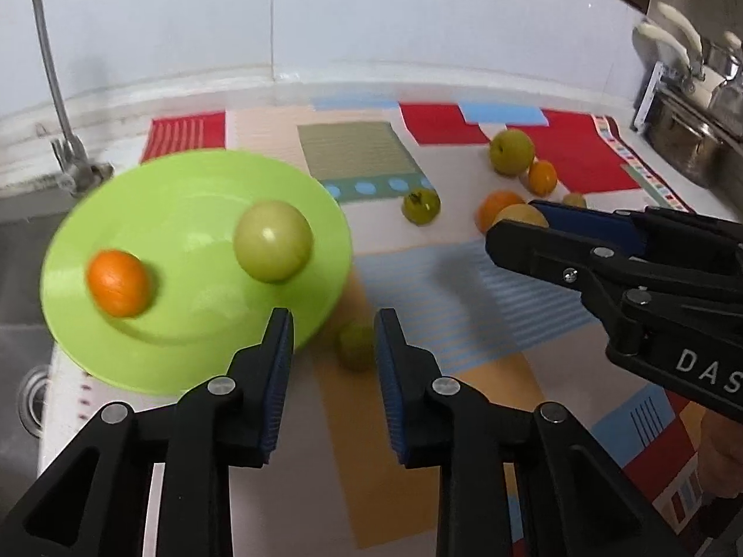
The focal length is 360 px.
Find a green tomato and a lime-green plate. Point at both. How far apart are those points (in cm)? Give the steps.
Green tomato: at (273, 240), depth ~ 20.6 cm
Lime-green plate: at (172, 211), depth ~ 27.1 cm
Offset across the image ~ 9.7 cm
Depth offset = 27.1 - 20.6 = 6.5 cm
Straight-line distance = sqrt(offset across the image**2 + depth offset**2) = sqrt(9.7**2 + 6.5**2) = 11.7 cm
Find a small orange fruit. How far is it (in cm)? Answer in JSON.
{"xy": [117, 277], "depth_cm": 17.7}
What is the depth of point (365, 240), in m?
0.269
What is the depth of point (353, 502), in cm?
13.6
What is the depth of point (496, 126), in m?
0.437
